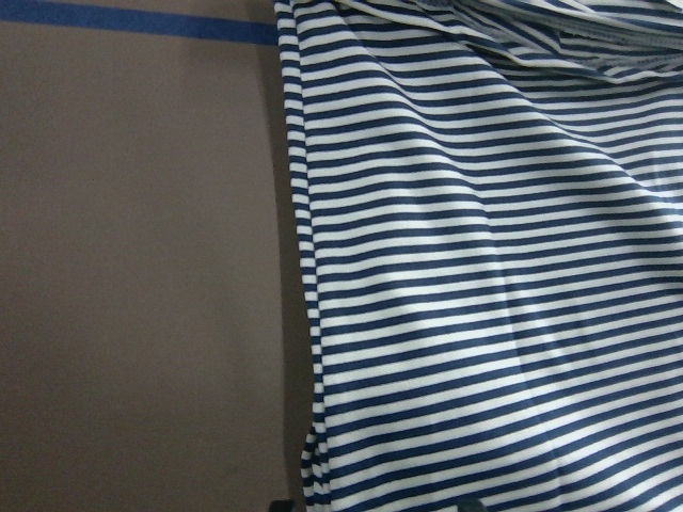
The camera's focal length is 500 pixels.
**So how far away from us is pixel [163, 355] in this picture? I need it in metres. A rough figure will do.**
0.17

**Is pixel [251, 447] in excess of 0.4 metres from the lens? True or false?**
False.

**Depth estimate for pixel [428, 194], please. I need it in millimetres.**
196

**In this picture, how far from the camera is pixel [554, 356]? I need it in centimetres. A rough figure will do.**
21

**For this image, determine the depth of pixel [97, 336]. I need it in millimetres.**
170

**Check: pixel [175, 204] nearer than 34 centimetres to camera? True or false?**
True.

